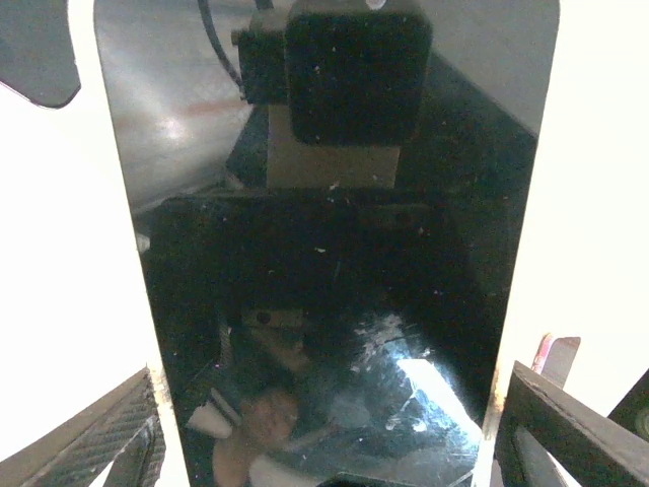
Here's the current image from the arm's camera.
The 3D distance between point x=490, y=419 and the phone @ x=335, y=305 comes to forty-five millimetres.
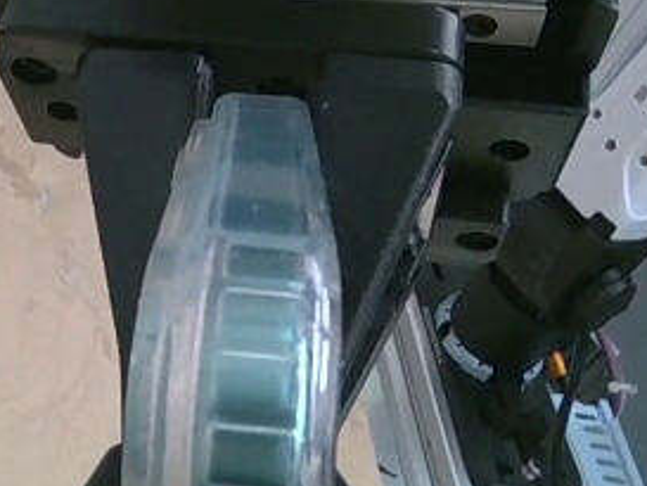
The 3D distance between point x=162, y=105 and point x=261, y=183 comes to forty-nine millimetres.
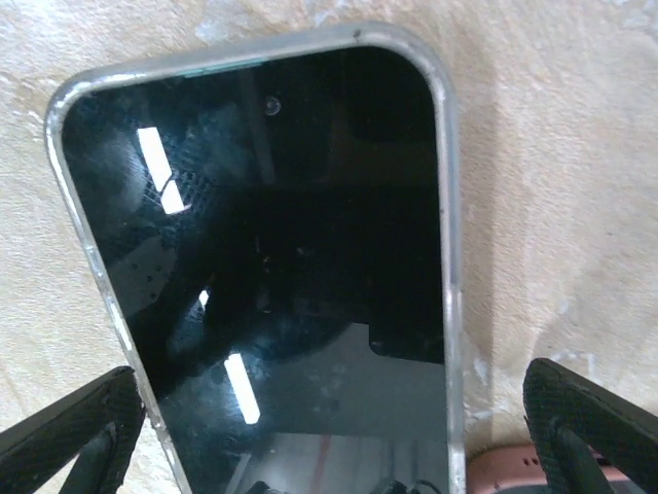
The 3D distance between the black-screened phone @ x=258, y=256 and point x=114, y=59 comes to forty-nine millimetres.
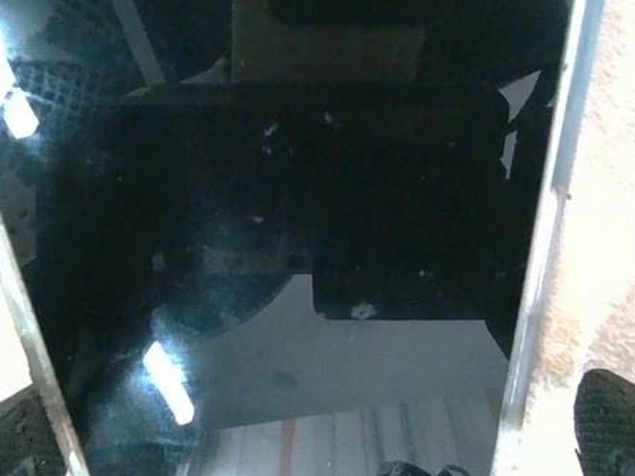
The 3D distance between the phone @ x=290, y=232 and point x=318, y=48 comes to twenty-six millimetres.
